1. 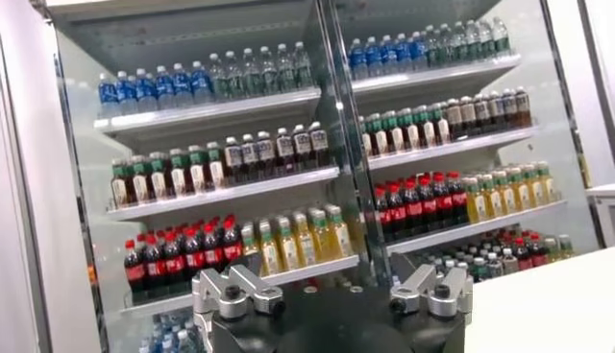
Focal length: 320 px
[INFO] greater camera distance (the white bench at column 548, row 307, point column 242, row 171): Point column 242, row 171.
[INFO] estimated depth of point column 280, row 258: 4 feet.
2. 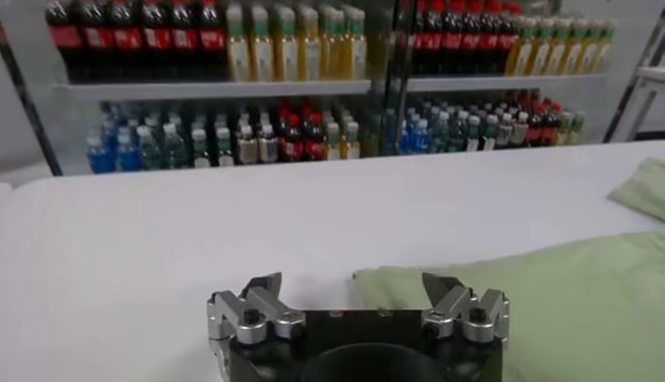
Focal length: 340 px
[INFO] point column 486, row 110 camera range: 5 feet.
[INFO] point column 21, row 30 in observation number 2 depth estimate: 3 feet.
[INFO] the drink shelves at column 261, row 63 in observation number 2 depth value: 3 feet.
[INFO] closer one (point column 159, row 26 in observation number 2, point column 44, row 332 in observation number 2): Point column 44, row 332 in observation number 2.
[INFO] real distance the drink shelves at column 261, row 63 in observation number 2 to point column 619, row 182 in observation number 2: 3 feet.
